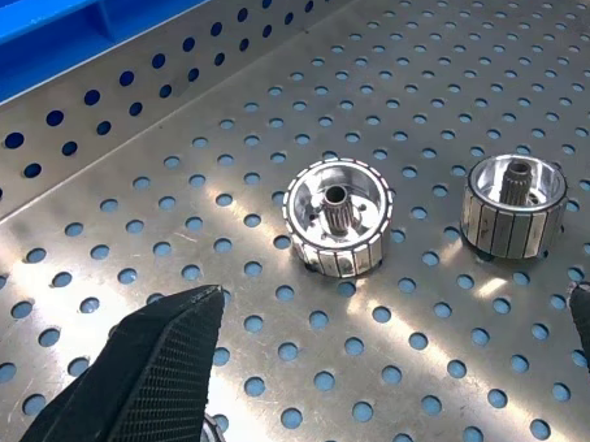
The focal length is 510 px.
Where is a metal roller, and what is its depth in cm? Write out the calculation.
Pixel: (515, 191)
Endpoints: (465, 198), (562, 214)
Apparent size = sqrt((562 - 465)**2 + (214 - 198)**2) = 98 px
Actual size ~ 3.5 cm
Depth = focal length * actual size / apparent size = 510 * 3.5 / 98 = 18.2 cm
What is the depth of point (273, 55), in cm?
26.7
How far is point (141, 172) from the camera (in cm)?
21.2
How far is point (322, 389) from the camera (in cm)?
16.6
